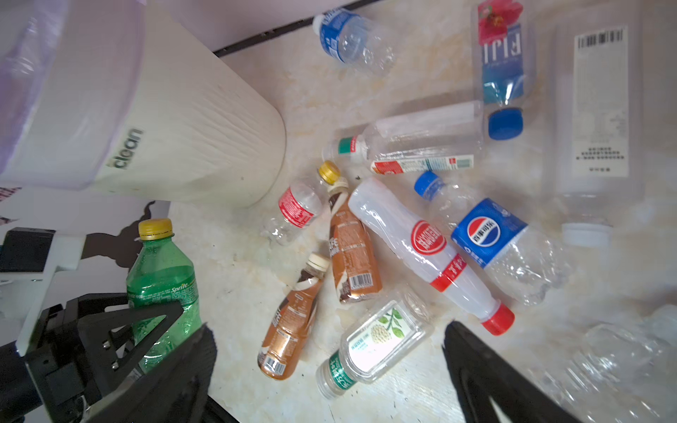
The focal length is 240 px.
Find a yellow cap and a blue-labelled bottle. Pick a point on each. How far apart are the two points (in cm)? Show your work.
Yellow cap: pixel (153, 228), depth ≈ 25.2 cm
Blue-labelled bottle: pixel (523, 259), depth ≈ 21.4 cm
Difference across the image ≈ 36.2 cm
Depth difference = 25.2 − 21.4 = 3.8 cm
Straight-line distance = √(difference across the image² + depth difference²) = √(36.2² + 3.8²) = 36.4 cm
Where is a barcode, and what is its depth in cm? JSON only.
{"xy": [360, 281], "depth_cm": 28.2}
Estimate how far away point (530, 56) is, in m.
0.246
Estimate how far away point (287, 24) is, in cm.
54.1
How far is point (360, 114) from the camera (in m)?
0.388
